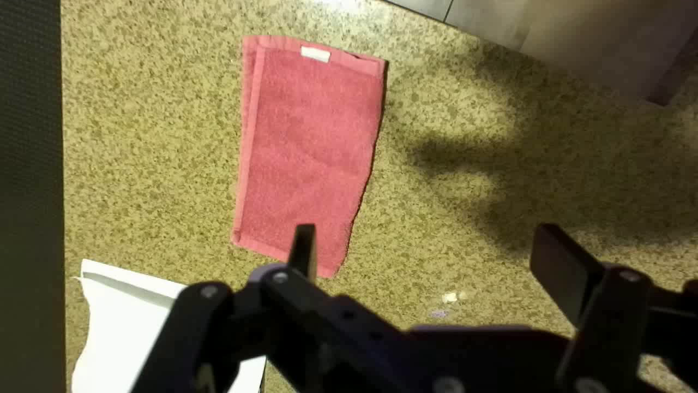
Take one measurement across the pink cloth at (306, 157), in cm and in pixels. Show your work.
Actual size: about 15.1 cm
Edges: (240, 152), (371, 162)
Size in the image = sqrt((371 - 240)^2 + (162 - 152)^2) = 131 px
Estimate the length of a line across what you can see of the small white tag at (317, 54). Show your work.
Actual size: about 2.9 cm
Edges: (301, 50), (328, 57)
Size in the image = sqrt((328 - 301)^2 + (57 - 50)^2) = 28 px
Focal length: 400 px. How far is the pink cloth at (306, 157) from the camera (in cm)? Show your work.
Depth = focal length * actual size / size in the image = 400 * 15.1 / 131 = 46.1 cm
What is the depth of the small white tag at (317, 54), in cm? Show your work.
Depth = focal length * actual size / size in the image = 400 * 2.9 / 28 = 41.4 cm
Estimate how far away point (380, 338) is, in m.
0.08
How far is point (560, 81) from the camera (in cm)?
37.8
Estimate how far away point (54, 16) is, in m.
1.21
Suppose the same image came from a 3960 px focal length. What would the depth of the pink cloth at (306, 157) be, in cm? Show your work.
Depth = focal length * actual size / size in the image = 3960 * 15.1 / 131 = 456.5 cm
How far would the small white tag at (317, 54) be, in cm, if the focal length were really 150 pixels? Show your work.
Depth = focal length * actual size / size in the image = 150 * 2.9 / 28 = 15.5 cm
